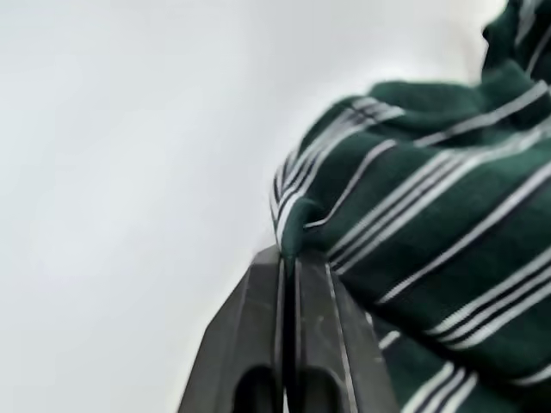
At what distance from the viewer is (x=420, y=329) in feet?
0.27

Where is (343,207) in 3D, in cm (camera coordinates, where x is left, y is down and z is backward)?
(-2.1, -0.5, -8.9)

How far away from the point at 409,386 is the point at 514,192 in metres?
0.06

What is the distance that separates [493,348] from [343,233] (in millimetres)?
53

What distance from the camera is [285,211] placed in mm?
89

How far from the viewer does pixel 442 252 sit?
7.9cm

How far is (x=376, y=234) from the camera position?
0.267 feet

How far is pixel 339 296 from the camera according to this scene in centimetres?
6.3

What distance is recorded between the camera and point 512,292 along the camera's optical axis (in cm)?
7.4

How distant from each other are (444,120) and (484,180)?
0.04m

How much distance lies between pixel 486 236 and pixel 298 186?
0.194ft

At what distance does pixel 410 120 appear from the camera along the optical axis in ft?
0.34

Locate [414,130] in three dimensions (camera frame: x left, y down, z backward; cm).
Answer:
(-5.2, -3.6, -10.2)

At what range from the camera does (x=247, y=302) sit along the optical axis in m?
0.06

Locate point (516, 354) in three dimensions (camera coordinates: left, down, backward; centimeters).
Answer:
(-6.6, 3.7, -7.2)

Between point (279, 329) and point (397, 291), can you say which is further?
point (397, 291)

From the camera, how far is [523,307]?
73 millimetres

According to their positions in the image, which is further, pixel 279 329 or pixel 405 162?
pixel 405 162

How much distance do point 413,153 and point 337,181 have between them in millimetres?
26

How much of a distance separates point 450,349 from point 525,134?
3.25 inches
